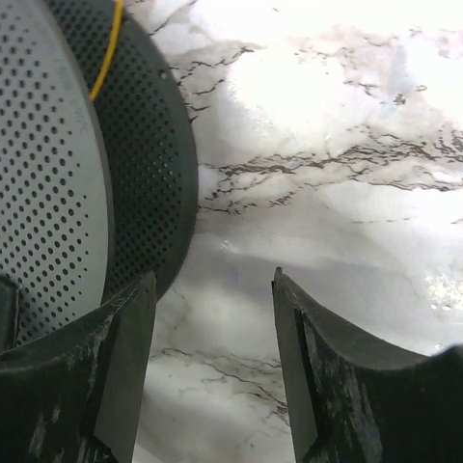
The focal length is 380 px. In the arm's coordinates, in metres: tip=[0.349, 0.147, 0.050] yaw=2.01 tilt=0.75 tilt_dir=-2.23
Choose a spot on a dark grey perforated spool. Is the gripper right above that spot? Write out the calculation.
Dark grey perforated spool: pixel (140, 105)
Spot straight below the gripper: (245, 260)
Error right in the image ~ -0.051 m
Error up in the image ~ 0.073 m
Image right, in the arm's axes = (cos(yaw), sin(yaw)) = (cos(2.01), sin(2.01)) = (-0.425, 0.905)
Image up, in the arm's axes = (-sin(yaw), cos(yaw)) = (-0.905, -0.425)
Move = error right * image right + error up * image up = -0.051 * (-0.425, 0.905) + 0.073 * (-0.905, -0.425) = (-0.044, -0.077) m
Target = tip + move = (0.349, 0.147) + (-0.044, -0.077) = (0.305, 0.070) m
Length of the move = sqrt((-0.044)**2 + (-0.077)**2) = 0.089 m
Lined up (within 0.02 m)? 0.089 >= 0.02, so no
